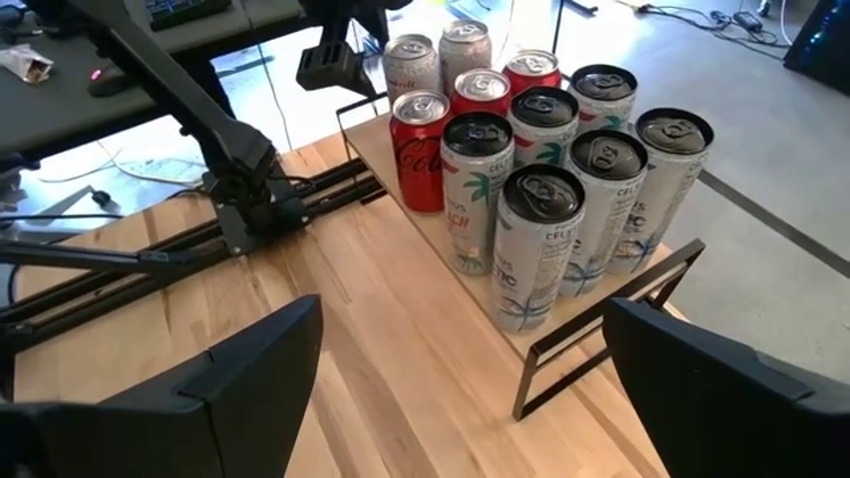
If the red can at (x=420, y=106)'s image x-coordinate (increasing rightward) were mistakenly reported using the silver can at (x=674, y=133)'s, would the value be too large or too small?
too large
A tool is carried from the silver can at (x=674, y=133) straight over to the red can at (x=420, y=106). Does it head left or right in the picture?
left
